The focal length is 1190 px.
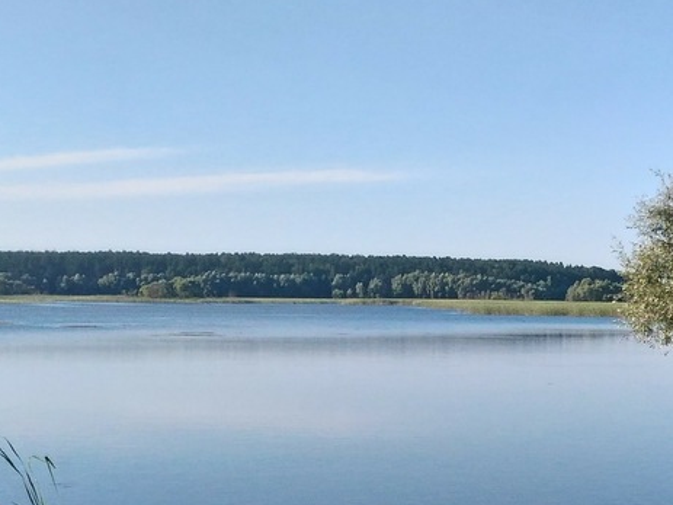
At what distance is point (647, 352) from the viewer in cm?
4887

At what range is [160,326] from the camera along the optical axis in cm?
6839

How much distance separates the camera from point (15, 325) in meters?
65.7

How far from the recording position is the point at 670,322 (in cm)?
1871

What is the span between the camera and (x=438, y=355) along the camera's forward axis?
45.6m

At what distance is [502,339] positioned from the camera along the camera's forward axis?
58607mm

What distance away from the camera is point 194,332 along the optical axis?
61.8m

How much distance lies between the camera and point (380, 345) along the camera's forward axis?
52.1 meters
